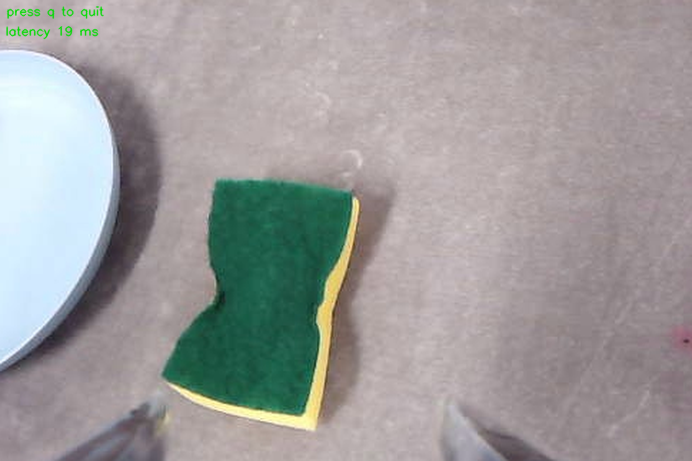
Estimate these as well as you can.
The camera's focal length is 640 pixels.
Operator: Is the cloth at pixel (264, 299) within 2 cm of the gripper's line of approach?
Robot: no
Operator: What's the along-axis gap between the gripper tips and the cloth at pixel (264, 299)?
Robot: 14.1 cm
